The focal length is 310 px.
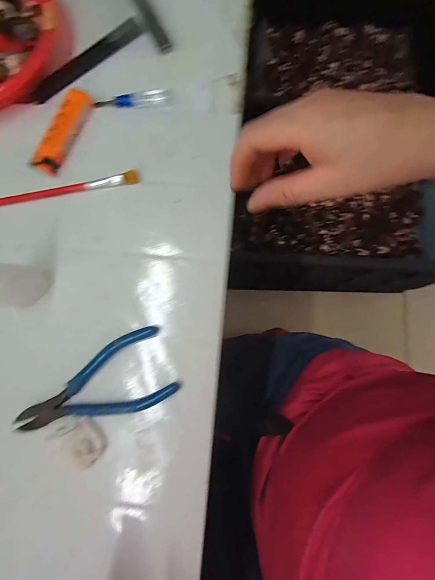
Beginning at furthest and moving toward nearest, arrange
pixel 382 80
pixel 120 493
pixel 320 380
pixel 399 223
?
pixel 382 80 > pixel 399 223 > pixel 320 380 > pixel 120 493

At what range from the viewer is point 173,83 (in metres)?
0.295

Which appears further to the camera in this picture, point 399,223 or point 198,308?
point 399,223

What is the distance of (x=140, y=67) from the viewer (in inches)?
11.58

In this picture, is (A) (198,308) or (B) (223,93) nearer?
(A) (198,308)

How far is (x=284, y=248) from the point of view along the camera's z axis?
738 mm

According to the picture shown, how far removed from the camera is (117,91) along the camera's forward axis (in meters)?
0.290

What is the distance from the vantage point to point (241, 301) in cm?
99.1

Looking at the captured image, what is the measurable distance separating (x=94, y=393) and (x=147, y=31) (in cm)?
33.7

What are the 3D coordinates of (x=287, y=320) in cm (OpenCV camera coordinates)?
(22.2, 9.9, 99.2)

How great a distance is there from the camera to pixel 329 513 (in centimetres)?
22.6

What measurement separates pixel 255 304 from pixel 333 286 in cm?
23.9

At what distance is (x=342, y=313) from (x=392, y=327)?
0.210 meters

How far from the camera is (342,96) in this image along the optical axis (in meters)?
0.192

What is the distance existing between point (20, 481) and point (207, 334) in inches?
8.12

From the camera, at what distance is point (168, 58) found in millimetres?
296

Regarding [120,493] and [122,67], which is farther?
[122,67]

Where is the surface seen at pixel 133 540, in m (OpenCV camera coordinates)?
(-0.065, 0.193, 0.239)

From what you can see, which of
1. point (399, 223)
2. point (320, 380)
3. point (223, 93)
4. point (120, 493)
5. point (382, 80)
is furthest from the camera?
point (382, 80)

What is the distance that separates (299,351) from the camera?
42.9 centimetres

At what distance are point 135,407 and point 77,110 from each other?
262 millimetres

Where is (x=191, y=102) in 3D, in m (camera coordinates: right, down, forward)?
(-0.024, -0.176, 0.292)
